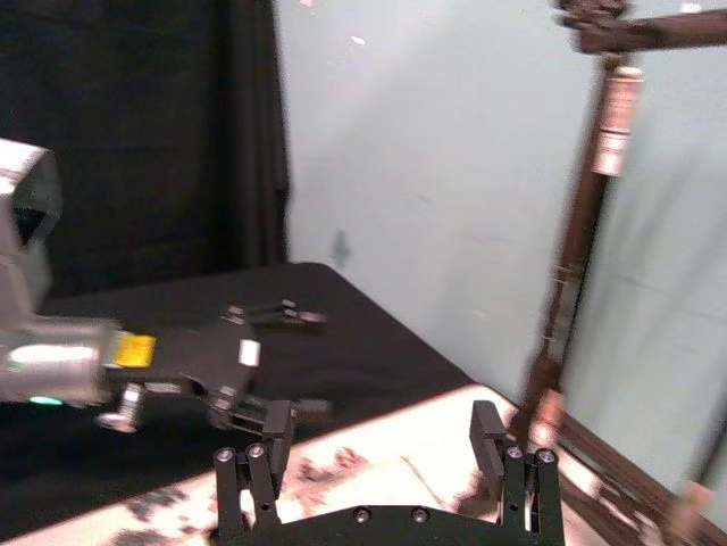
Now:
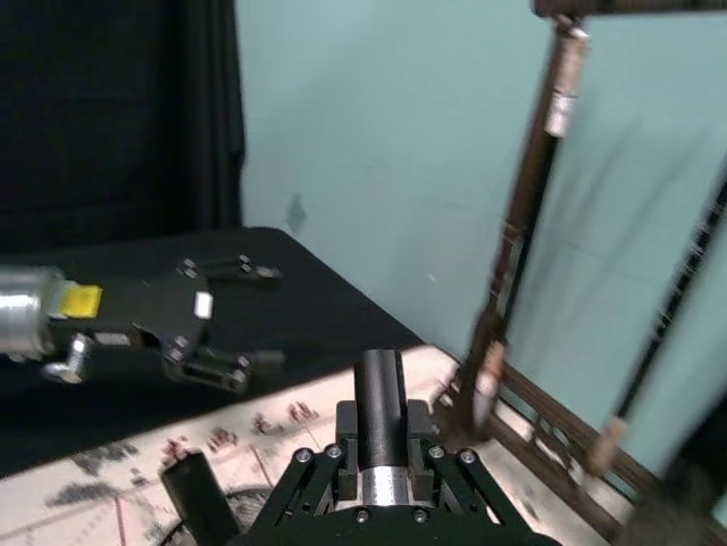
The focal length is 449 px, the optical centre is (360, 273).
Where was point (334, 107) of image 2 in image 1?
[375, 145]
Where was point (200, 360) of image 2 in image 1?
[247, 409]
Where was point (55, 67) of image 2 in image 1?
[117, 120]
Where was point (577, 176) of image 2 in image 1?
[633, 210]
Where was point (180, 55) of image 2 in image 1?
[228, 101]
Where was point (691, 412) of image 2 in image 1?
out of view
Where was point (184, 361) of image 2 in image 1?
[231, 410]
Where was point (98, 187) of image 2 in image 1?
[153, 228]
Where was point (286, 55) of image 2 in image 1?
[328, 96]
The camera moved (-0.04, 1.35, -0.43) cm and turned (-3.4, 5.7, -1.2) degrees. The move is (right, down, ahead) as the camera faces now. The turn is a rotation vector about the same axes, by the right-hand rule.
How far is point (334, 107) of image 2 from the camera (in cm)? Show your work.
Match in image 1: (375, 145)
Lens distortion: small
Corrected for the turn = (375, 145) rotated by (3.4, -5.7, 1.2) degrees = (333, 115)
Parallax in y = 115 − 107 = 8 px, too small to triangulate
Depth by eye ≈ 63.0 cm
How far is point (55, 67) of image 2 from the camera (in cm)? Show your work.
Match in image 1: (117, 120)
Lens distortion: small
Corrected for the turn = (117, 120) rotated by (3.4, -5.7, 1.2) degrees = (53, 73)
Parallax in y = 73 − 67 = 6 px, too small to triangulate
Depth by eye ≈ 75.0 cm
